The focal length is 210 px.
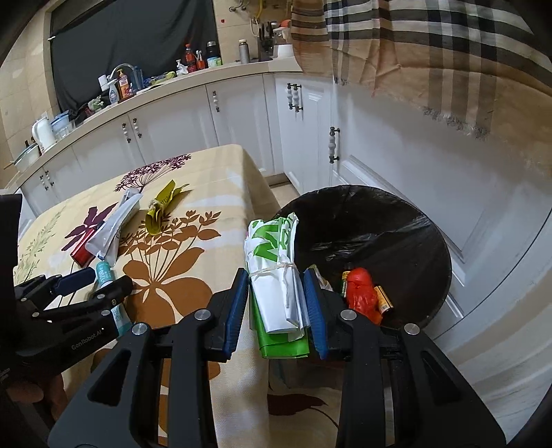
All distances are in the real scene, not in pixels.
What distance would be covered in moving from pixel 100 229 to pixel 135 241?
0.157 ft

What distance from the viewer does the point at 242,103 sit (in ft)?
3.186

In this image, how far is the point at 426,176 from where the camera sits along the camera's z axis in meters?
0.314

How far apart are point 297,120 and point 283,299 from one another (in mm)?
869

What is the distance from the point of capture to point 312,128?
0.718 m

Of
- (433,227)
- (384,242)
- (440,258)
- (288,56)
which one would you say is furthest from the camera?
(288,56)

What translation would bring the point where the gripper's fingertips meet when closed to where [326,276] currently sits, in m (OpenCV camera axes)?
(0.085, 0.058, 0.230)

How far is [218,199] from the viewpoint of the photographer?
24.3cm

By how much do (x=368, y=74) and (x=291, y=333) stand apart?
1.290ft

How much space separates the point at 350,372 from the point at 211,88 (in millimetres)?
1138

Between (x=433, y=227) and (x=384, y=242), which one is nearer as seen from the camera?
(x=433, y=227)

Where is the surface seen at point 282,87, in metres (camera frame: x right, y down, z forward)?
(0.023, -0.638, 0.862)

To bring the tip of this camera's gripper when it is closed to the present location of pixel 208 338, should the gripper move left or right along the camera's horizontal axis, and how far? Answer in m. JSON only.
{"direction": "left", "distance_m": 0.027}

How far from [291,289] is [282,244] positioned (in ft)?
0.096

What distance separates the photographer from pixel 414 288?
10.22 inches

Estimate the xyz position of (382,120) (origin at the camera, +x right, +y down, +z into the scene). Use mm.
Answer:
(225, -218, 376)

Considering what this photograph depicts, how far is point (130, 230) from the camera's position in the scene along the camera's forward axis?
8.80 inches

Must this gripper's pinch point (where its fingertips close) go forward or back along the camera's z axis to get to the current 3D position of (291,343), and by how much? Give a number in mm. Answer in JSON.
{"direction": "back", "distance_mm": 35}

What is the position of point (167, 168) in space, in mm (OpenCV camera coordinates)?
(-200, -98, 343)

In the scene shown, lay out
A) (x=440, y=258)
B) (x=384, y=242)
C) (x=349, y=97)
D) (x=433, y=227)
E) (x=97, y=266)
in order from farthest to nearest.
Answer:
(x=349, y=97)
(x=384, y=242)
(x=433, y=227)
(x=440, y=258)
(x=97, y=266)

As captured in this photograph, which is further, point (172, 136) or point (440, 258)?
point (172, 136)

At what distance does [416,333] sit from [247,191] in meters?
0.232

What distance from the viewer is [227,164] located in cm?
31.1

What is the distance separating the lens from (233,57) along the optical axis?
3.836 ft

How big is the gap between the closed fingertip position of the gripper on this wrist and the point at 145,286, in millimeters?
127

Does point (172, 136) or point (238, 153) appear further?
point (172, 136)

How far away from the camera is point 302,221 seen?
0.367m
